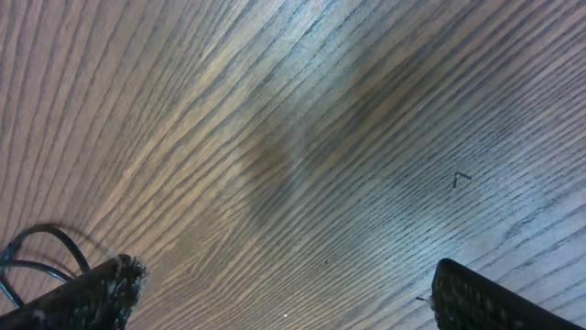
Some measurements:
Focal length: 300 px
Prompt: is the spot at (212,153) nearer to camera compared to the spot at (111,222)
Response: Yes.

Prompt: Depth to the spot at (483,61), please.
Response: 4.9 inches.

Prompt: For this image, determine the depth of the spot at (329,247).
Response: 6.9 inches.

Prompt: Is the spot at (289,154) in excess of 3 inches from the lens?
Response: Yes.

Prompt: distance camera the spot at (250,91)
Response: 6.0 inches.

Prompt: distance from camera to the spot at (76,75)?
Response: 6.8 inches.

